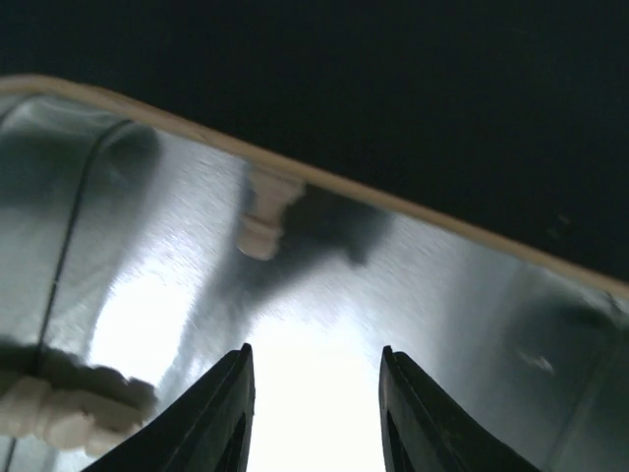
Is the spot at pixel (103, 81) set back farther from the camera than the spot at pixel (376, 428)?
No
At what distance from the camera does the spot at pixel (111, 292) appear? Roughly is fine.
It's roughly 12 cm from the lens.
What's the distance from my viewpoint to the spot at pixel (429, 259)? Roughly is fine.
The spot at pixel (429, 259) sits about 13 cm away.
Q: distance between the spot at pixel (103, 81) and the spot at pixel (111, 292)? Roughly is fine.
Around 6 cm, point to point.
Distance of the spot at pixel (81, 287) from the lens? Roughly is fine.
Approximately 12 cm.
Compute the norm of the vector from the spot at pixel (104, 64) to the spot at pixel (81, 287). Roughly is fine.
~7 cm
